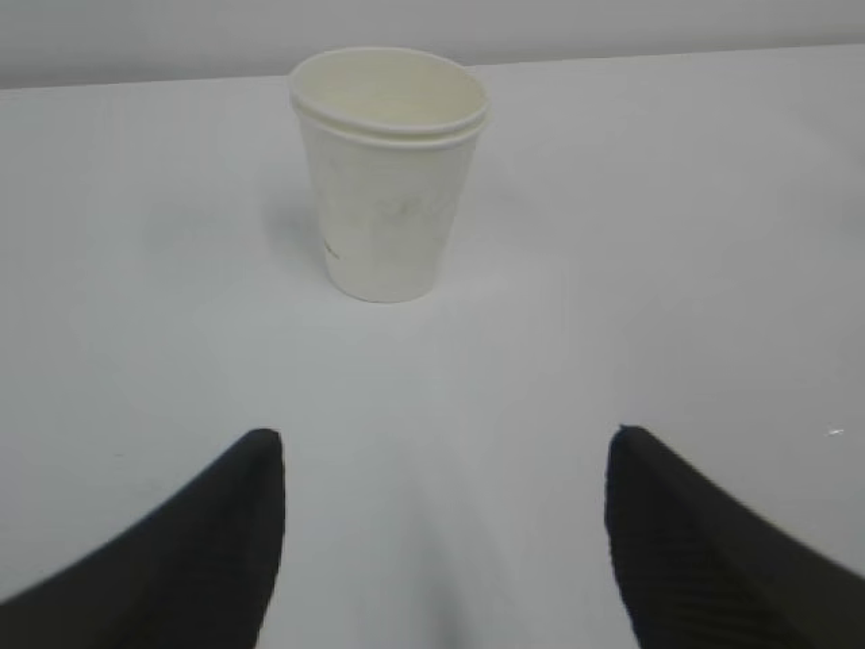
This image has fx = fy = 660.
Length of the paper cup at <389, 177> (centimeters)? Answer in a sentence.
I'd put the paper cup at <389, 177> at 10.5 cm.
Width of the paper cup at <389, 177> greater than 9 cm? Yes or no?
no
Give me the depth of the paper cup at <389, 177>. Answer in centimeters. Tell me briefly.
Roughly 24.4 cm from the viewpoint.
